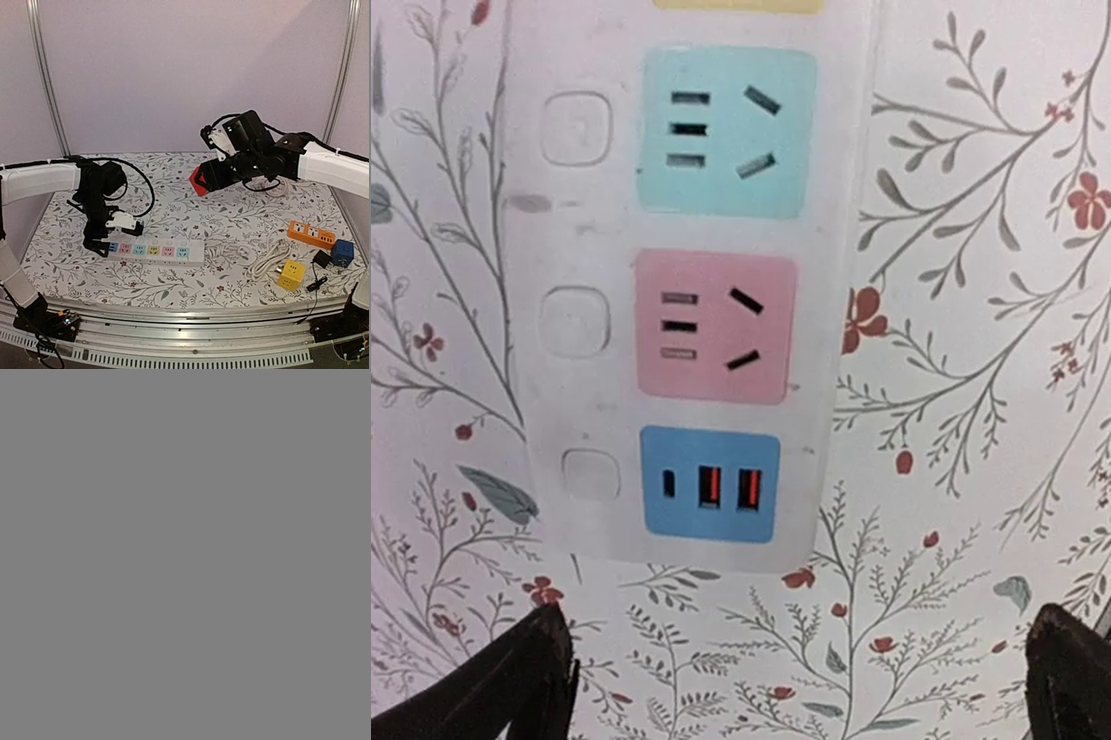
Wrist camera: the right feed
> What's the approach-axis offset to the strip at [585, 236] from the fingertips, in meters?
~0.044 meters.
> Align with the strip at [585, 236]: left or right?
Left.
